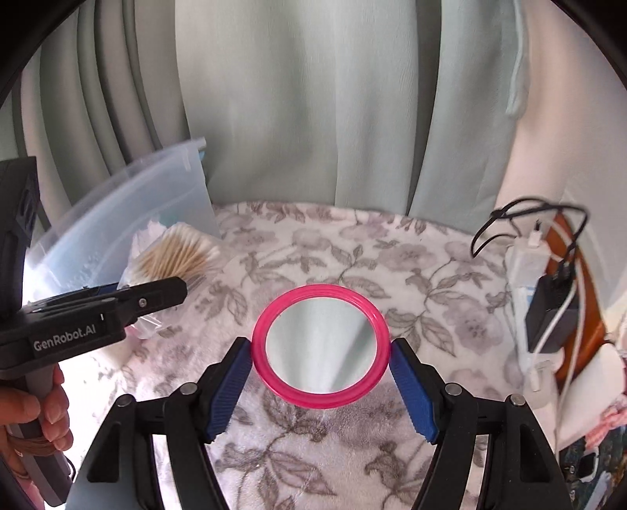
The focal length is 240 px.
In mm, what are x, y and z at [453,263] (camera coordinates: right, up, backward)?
(172, 16, -271)

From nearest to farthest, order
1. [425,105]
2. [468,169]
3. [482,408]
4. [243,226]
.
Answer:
[482,408]
[425,105]
[468,169]
[243,226]

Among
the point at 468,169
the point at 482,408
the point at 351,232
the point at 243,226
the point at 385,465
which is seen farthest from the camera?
the point at 243,226

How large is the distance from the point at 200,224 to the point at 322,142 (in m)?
0.203

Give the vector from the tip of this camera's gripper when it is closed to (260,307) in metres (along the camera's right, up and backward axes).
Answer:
(-0.063, 0.003, -0.124)

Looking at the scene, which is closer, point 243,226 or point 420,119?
point 420,119

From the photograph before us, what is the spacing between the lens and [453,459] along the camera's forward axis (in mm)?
42

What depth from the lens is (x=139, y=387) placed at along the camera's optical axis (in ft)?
0.611

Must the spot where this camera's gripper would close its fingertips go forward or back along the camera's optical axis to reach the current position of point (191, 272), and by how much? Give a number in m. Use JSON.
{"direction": "forward", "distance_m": 0.021}

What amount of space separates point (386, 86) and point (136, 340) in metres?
0.403

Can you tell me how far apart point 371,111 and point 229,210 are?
312mm

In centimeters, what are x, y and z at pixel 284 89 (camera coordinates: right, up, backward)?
(-4.3, 24.4, -24.3)

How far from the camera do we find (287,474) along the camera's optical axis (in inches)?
5.25

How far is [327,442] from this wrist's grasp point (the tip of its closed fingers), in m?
0.091

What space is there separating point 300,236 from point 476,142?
269mm

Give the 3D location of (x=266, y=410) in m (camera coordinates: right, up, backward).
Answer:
(-0.042, -0.110, -0.173)

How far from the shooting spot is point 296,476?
13.2cm

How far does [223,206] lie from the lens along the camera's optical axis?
1.434 ft

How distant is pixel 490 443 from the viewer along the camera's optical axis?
0.053m

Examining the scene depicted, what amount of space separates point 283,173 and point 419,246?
0.229m

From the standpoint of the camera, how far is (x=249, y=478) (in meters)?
0.130

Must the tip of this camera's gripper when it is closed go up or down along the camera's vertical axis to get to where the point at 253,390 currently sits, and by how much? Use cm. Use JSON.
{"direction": "down", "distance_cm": 6.2}

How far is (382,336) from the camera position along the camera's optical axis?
0.115m

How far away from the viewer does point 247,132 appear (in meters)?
0.299

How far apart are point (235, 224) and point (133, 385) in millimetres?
289

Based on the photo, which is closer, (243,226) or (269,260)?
(269,260)

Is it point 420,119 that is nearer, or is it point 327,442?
point 327,442
